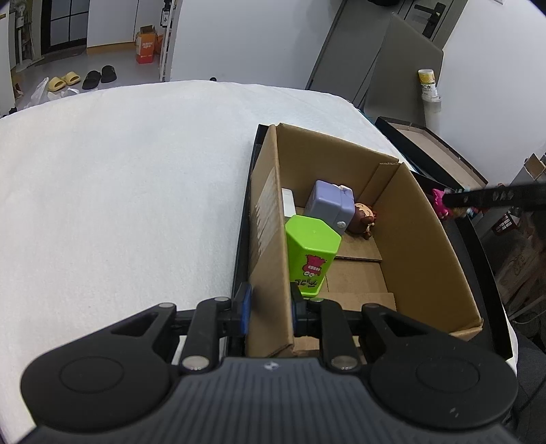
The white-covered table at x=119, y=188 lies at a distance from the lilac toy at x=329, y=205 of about 0.23 meters.
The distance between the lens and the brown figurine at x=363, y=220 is 0.27 meters.
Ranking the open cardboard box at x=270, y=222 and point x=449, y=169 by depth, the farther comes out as point x=449, y=169.
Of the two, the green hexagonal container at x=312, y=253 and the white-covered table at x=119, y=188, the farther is the white-covered table.
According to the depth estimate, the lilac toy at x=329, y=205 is 0.24 meters from the camera.
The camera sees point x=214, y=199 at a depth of 0.28 meters.
